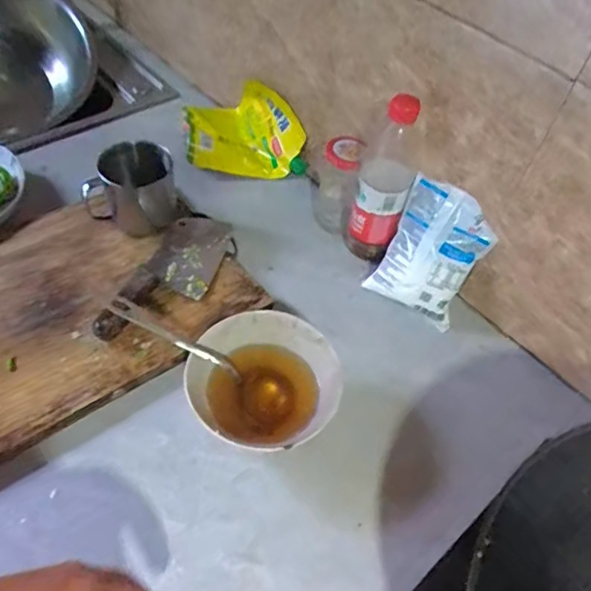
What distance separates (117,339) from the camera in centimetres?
58.5

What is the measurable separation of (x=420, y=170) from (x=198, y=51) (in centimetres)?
46.3

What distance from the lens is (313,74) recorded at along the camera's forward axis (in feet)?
2.245

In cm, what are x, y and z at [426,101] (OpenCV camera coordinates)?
(14.3, -21.2, 57.8)

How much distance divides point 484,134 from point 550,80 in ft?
0.269

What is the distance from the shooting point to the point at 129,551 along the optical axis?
47.3cm

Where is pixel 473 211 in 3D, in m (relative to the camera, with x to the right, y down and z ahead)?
(0.205, -0.098, 0.611)

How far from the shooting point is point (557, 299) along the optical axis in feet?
1.898

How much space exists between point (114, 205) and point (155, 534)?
1.289 feet

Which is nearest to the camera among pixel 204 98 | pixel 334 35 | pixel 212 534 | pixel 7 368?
pixel 212 534

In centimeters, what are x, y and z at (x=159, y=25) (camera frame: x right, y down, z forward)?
(-21.0, -41.8, 82.0)

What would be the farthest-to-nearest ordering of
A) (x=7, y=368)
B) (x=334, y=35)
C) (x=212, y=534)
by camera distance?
(x=334, y=35)
(x=7, y=368)
(x=212, y=534)

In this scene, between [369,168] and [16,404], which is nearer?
[16,404]

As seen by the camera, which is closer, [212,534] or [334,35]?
[212,534]

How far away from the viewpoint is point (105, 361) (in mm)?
570

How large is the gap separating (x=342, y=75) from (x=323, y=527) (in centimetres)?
50.7

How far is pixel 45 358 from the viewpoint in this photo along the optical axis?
1.871 feet

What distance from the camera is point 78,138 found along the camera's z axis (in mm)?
847

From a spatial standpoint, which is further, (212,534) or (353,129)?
(353,129)

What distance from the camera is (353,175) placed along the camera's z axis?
0.655 meters

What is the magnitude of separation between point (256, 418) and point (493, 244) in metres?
0.330

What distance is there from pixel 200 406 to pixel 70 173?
516mm

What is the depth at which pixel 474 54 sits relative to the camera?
52.1 cm
